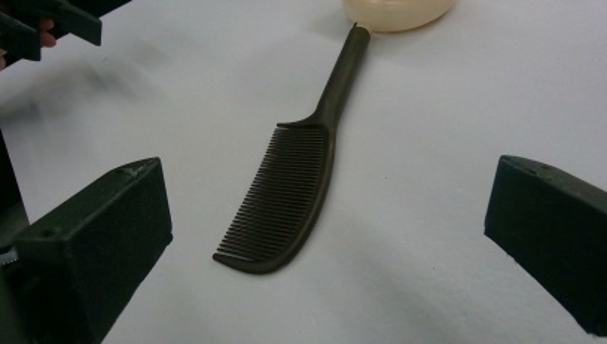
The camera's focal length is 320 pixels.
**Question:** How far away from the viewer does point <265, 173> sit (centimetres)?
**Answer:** The depth is 21.3 cm.

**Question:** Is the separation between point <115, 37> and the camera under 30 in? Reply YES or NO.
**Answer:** YES.

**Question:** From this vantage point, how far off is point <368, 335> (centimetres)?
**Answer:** 14.1 cm or so.

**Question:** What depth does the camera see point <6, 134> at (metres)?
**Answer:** It's 0.337 m away.

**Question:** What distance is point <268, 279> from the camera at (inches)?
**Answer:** 6.6 in from the camera.

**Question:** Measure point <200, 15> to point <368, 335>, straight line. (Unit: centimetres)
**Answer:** I get 41.5 cm.

